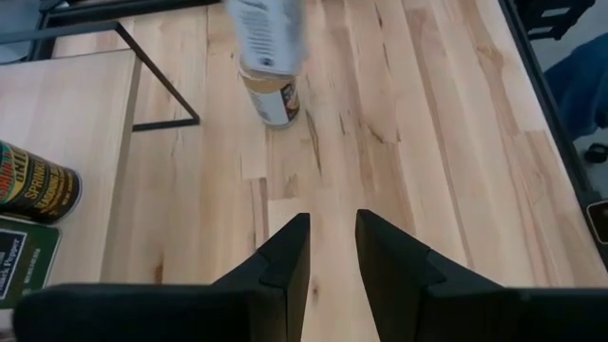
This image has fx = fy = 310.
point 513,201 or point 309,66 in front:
point 513,201
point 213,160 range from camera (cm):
41.5
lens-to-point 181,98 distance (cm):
38.4
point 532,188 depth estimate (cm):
36.3
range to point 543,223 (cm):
34.8
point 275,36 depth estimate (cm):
22.3
